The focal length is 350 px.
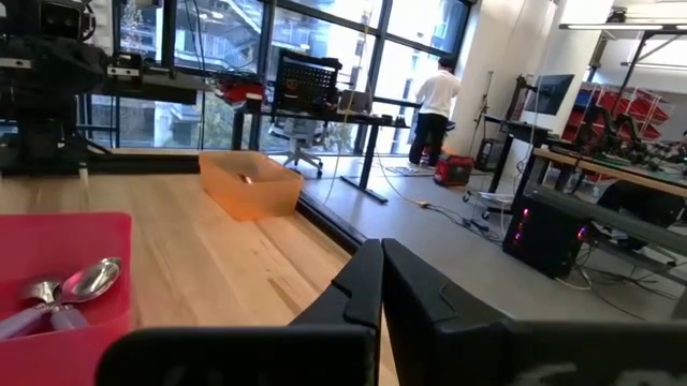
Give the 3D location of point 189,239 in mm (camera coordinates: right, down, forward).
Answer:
(-219, 63, 473)

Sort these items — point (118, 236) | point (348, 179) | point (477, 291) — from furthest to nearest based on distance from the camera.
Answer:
point (348, 179) → point (477, 291) → point (118, 236)

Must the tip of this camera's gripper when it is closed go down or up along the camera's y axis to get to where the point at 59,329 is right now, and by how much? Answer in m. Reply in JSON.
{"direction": "down", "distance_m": 0.091}

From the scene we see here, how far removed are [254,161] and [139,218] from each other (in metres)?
0.263

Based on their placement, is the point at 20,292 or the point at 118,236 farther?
the point at 118,236

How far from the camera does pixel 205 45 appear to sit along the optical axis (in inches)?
132.59

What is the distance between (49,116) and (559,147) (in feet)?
10.076

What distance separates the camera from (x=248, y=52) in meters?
3.579

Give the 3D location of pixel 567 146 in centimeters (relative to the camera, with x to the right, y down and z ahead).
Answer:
(172.5, -37.8, 275.2)

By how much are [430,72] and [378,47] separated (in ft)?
3.160

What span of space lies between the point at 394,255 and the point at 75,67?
0.505 metres

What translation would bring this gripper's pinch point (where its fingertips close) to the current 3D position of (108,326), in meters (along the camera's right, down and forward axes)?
(-0.171, 0.070, 0.120)

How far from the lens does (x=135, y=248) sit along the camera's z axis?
0.430 metres

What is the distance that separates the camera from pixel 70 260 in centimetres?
36.5

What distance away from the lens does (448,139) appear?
5.106 metres

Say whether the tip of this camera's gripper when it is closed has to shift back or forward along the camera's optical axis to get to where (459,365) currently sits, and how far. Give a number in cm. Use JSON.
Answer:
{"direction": "back", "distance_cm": 5.9}

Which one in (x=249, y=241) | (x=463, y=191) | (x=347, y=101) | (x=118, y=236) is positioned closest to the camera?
(x=118, y=236)

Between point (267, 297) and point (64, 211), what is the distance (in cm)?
32.9

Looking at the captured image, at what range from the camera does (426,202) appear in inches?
147.53

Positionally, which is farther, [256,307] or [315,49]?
[315,49]

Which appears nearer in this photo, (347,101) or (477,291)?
(477,291)

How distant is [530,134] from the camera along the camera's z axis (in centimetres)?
304.5

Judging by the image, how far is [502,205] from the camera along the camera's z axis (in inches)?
140.09

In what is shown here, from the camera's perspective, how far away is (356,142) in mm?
4305

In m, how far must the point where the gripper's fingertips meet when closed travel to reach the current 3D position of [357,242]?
0.422

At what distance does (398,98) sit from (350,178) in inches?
64.41

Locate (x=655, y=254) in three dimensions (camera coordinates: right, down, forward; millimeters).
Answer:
(2859, 571, 3236)
